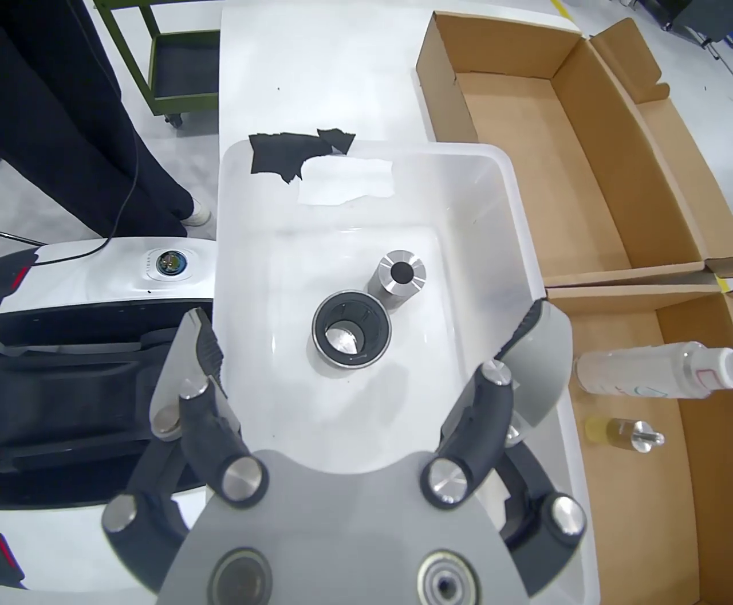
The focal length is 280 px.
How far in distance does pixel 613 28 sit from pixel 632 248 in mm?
280

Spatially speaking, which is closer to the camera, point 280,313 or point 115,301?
point 280,313

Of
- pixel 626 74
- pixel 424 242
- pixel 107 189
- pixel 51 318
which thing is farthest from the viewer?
pixel 107 189

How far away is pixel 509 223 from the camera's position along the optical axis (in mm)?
181

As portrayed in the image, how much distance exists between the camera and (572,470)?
13.9 centimetres

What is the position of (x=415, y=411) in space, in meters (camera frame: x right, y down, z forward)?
(0.052, 0.101, 0.232)

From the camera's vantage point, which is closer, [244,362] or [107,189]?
[244,362]

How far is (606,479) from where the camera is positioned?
0.738ft

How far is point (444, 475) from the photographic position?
0.06 meters

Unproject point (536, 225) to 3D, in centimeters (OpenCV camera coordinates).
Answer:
(20.0, -7.4, 28.9)

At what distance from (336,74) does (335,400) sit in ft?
1.23

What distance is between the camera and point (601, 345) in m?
0.26

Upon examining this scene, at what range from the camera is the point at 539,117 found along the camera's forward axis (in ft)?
1.10

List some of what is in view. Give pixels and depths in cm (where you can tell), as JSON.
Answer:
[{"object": "white label", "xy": [349, 180], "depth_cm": 20.7}, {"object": "black ring-shaped sleeve", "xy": [319, 334]}]

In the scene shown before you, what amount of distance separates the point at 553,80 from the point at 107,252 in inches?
30.10

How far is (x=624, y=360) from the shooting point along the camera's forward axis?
0.20m

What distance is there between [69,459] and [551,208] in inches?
31.94

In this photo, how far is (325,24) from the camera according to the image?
0.35m
